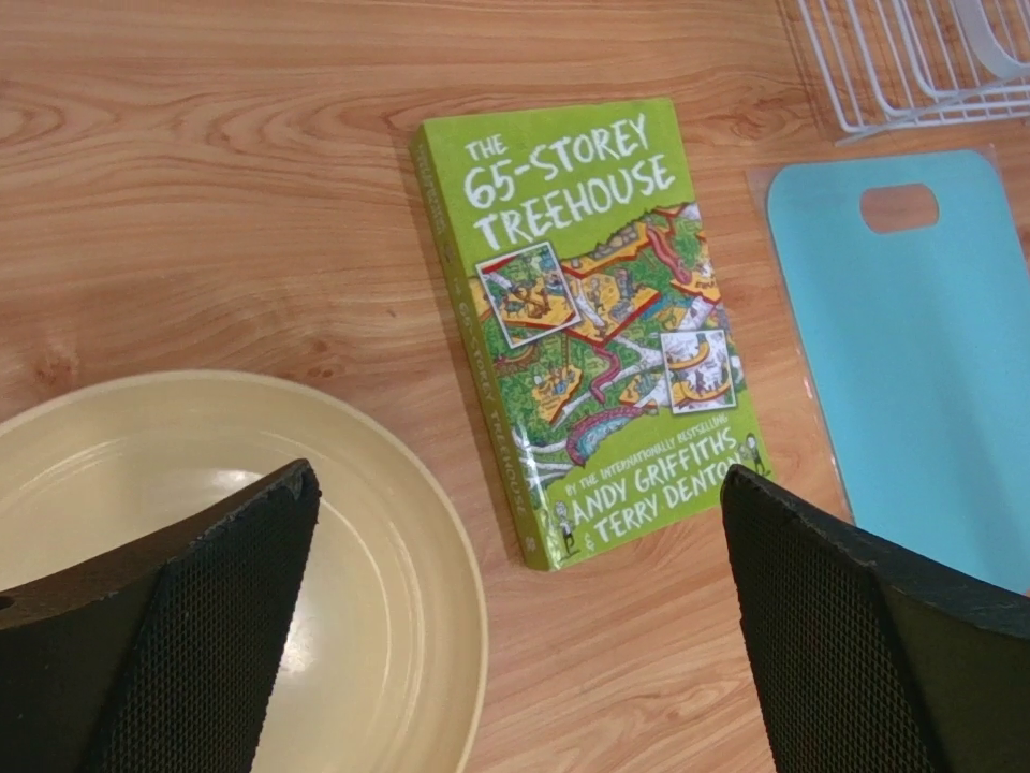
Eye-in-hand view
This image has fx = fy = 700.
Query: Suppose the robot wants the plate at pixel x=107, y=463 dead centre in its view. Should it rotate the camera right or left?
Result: Left.
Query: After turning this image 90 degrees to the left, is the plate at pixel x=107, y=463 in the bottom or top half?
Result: Bottom.
